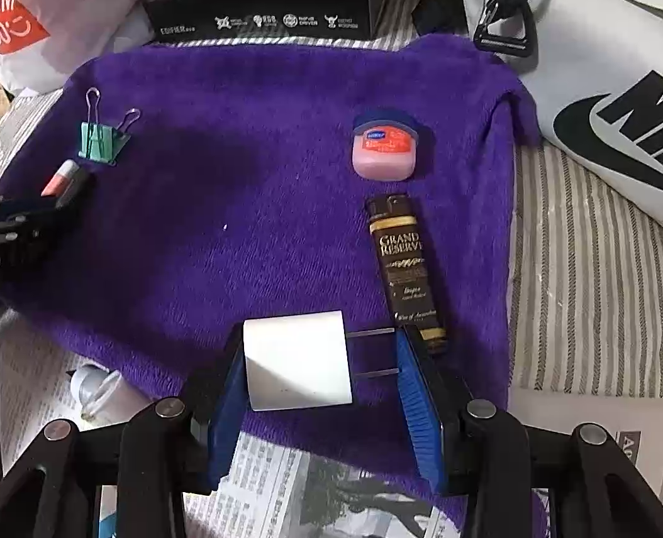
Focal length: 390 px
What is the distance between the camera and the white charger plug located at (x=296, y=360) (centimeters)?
10.0
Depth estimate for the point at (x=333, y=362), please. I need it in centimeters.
9.9
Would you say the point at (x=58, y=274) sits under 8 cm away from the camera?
no
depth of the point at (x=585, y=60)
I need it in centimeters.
13.4
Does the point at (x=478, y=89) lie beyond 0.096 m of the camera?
yes
